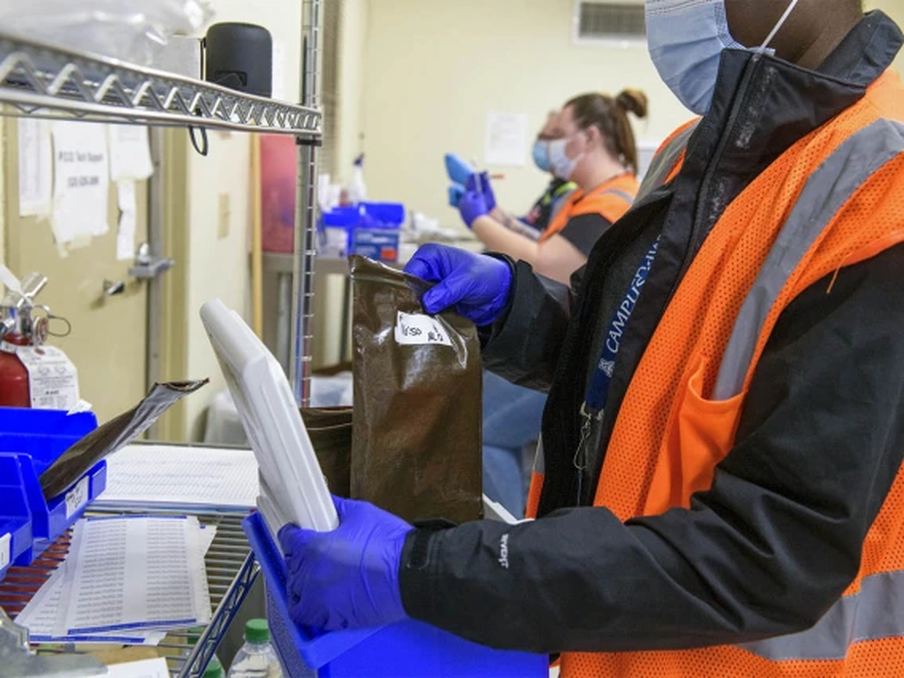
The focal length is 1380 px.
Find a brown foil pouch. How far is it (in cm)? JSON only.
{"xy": [414, 400], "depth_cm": 141.4}
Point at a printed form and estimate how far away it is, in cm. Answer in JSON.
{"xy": [53, 607], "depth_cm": 136.8}
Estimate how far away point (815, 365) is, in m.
1.249
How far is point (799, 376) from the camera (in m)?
1.253
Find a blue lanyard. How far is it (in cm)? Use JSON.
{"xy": [615, 341], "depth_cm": 151.8}
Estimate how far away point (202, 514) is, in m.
1.641
